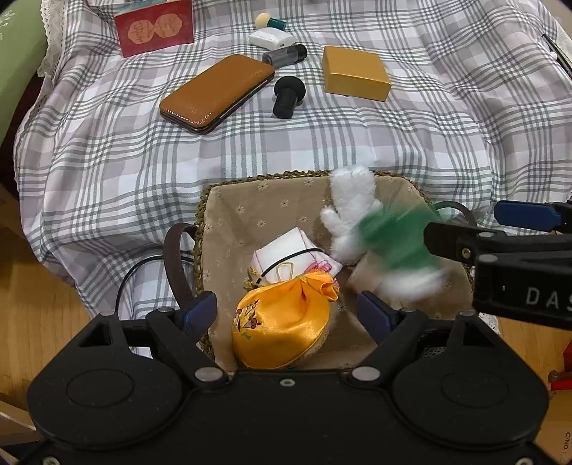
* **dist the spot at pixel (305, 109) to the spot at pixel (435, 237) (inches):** 9.4
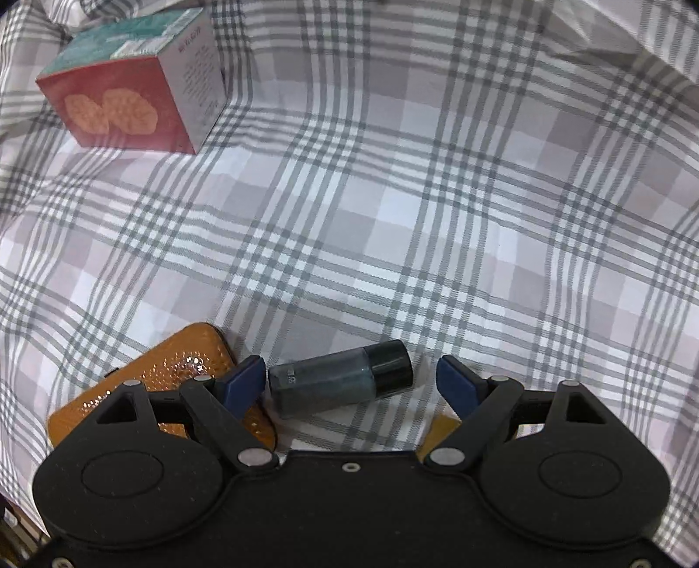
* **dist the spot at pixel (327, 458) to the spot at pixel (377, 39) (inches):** 8.0
